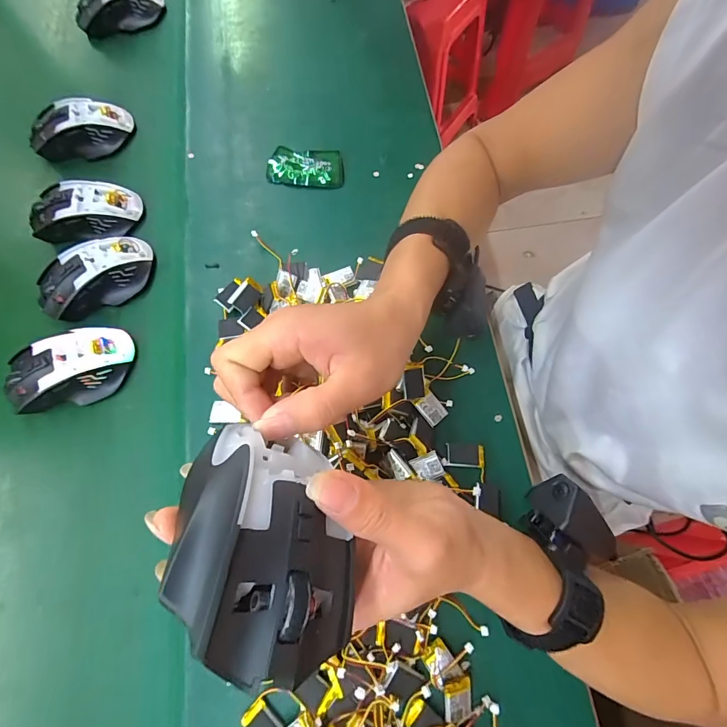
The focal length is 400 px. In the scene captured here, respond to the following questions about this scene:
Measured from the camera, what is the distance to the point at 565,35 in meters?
1.329

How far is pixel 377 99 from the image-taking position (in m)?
0.502

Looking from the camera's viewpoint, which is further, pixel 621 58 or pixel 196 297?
pixel 196 297

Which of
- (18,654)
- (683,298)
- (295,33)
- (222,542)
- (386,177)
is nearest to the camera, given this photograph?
(222,542)

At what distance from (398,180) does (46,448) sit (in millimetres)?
447

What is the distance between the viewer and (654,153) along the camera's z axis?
0.815ft

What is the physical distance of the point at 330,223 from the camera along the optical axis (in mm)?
438

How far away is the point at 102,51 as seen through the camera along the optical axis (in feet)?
1.892

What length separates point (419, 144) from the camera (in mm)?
465

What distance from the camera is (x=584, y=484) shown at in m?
0.425

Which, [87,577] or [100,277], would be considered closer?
[87,577]

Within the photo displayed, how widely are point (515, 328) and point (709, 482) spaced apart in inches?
9.99

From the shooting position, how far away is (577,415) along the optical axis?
1.296ft

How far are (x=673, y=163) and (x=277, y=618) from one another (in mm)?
324

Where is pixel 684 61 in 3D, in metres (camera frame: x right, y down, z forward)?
(0.169, -0.159, 0.210)

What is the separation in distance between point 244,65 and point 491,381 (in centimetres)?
51.5

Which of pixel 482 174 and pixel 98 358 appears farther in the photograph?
pixel 98 358

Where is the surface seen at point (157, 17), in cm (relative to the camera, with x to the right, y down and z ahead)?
(-29.0, -48.7, 56.1)

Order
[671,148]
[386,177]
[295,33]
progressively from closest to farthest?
[671,148]
[386,177]
[295,33]

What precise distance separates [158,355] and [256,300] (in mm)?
122

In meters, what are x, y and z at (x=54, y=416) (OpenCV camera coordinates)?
(-0.295, 0.051, 0.382)

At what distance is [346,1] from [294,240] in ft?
1.299

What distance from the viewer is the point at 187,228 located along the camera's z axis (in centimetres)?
44.1
